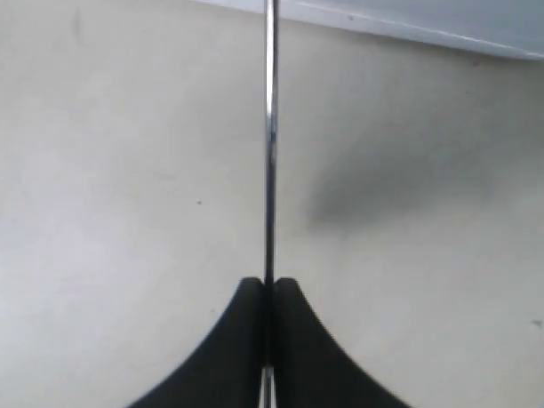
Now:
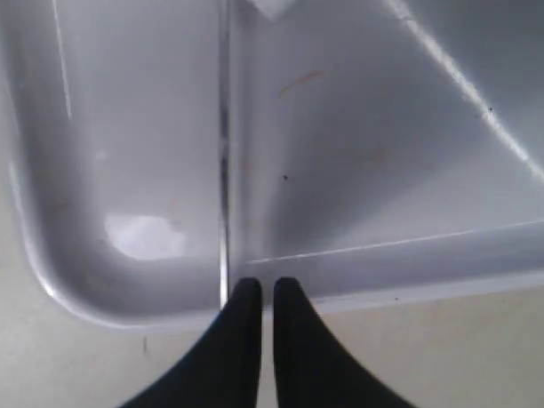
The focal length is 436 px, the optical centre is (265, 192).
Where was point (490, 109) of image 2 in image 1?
out of view
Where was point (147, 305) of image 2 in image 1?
out of view
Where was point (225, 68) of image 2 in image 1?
out of view
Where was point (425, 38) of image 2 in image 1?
out of view
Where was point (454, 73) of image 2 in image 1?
out of view
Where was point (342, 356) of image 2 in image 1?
on the gripper
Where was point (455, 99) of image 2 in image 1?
out of view
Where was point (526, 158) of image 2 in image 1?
out of view
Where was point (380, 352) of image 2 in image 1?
[328, 116]
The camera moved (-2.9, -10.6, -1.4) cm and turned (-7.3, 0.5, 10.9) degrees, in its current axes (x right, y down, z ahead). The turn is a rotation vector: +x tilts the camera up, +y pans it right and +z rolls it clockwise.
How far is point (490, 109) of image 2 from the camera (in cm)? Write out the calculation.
Same point in image 1: out of view, so can't triangulate
Depth by eye ≈ 13.5 cm
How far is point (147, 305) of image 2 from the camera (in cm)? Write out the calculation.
Same point in image 1: out of view, so can't triangulate
Depth by eye ≈ 13.0 cm
